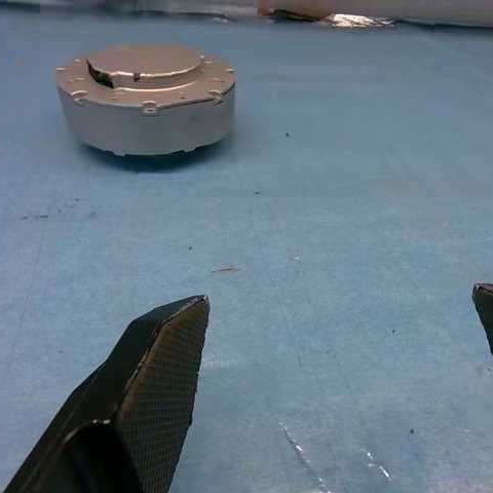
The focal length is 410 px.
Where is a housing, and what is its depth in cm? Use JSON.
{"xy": [147, 98], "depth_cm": 22.2}
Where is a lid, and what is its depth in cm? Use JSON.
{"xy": [145, 63], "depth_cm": 23.3}
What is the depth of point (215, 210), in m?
0.22
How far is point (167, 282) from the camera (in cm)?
17.6
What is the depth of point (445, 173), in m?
0.28
